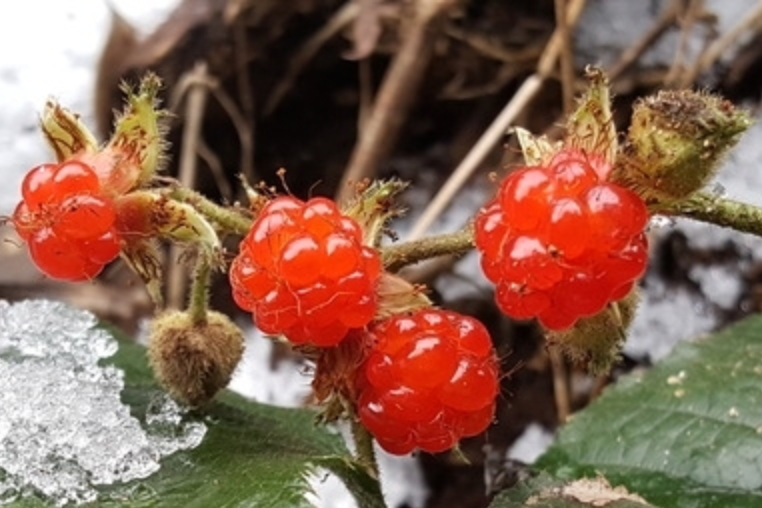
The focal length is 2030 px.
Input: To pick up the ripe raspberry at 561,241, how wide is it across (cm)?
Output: Maybe 1.1 cm.
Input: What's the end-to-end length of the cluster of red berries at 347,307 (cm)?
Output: Around 3.8 cm long.
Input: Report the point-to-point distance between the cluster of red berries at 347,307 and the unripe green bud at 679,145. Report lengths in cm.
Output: The distance is about 2.4 cm.
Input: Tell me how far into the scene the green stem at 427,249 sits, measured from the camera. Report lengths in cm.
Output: About 14.1 cm from the camera.
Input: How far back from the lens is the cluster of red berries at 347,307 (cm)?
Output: Approximately 13.3 cm.
